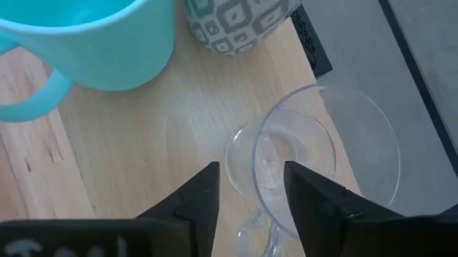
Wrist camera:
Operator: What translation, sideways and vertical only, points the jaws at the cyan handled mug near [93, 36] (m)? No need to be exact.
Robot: Left by 0.06 meters; up by 0.06 meters
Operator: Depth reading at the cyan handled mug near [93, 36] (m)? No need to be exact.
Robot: 0.09 meters
